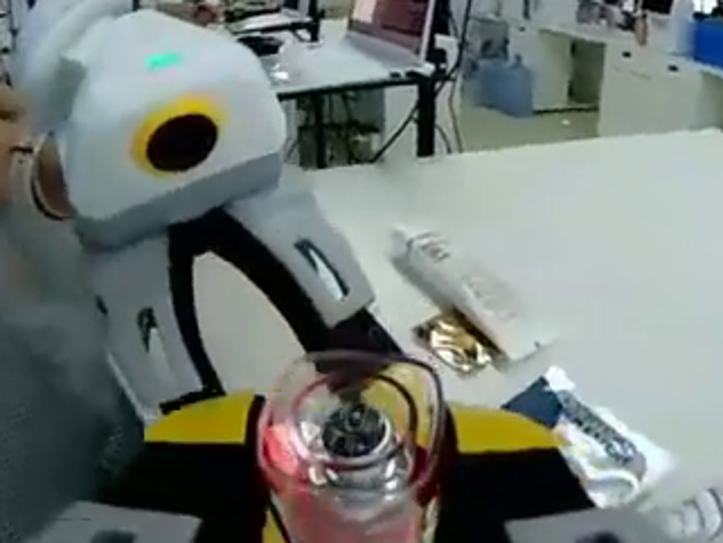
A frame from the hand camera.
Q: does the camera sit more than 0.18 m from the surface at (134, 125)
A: no
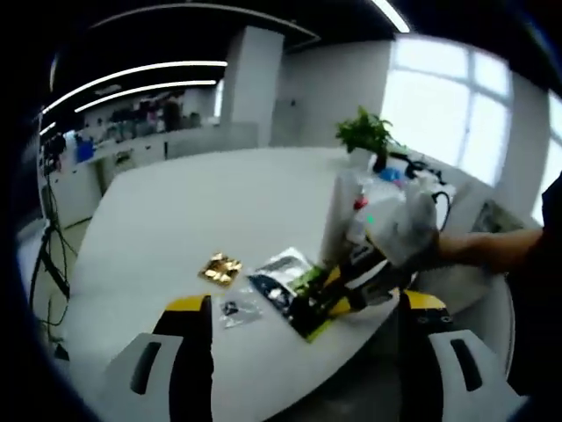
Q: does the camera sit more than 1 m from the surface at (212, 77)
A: yes
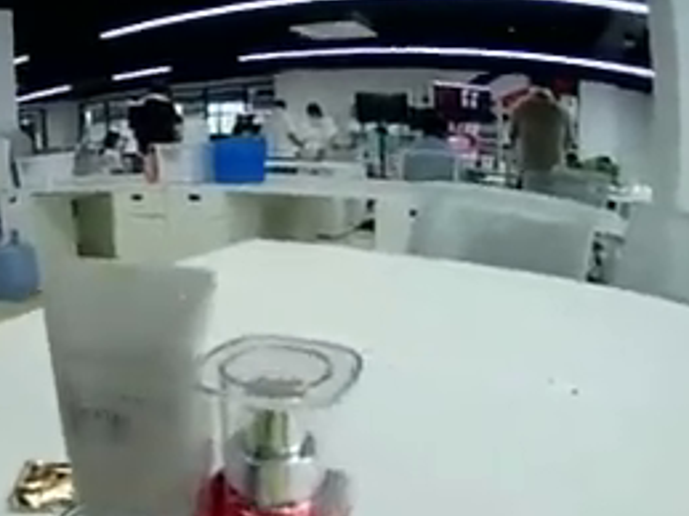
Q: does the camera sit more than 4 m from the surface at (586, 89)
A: yes
